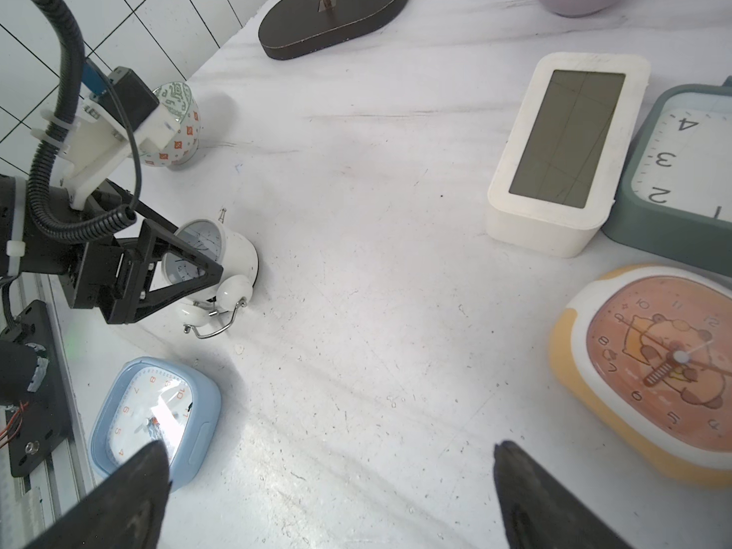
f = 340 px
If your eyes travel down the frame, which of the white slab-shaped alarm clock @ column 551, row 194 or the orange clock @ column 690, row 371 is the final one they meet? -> The orange clock.
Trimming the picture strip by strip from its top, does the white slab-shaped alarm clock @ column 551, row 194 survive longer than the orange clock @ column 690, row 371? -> No.
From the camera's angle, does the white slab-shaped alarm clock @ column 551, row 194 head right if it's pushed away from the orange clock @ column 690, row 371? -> No.
